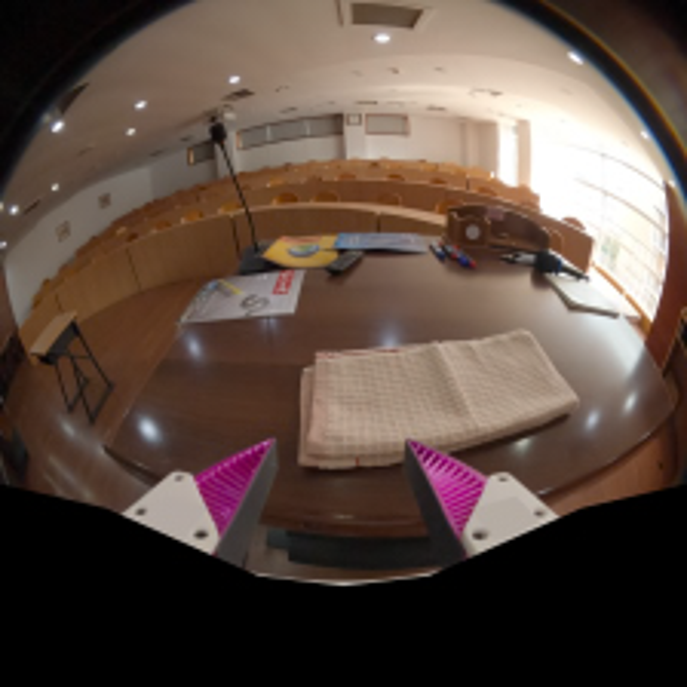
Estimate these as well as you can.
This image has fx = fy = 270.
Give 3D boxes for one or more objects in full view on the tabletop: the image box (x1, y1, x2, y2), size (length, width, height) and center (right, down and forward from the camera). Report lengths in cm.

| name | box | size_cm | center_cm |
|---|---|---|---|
| beige folded towel | [297, 331, 580, 469] | [38.0, 17.4, 3.3] | [13.7, 5.8, 32.0] |

